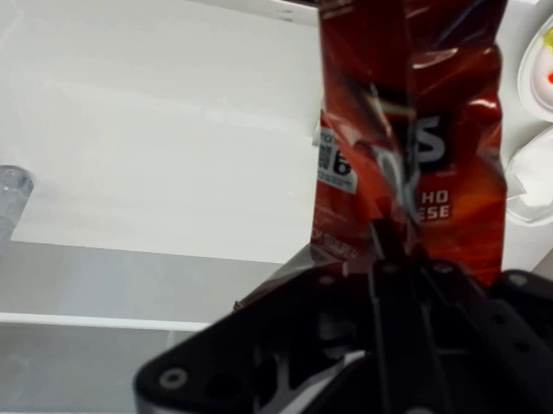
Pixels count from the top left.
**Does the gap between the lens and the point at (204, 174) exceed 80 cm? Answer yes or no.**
no

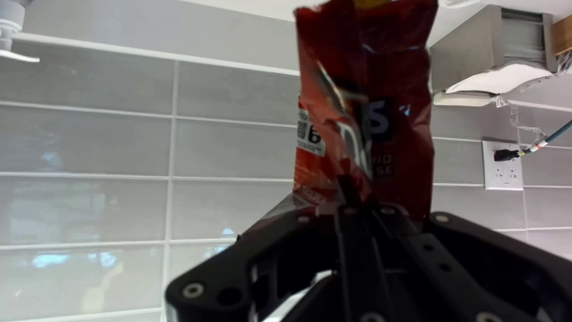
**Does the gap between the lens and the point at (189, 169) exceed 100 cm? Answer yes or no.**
no

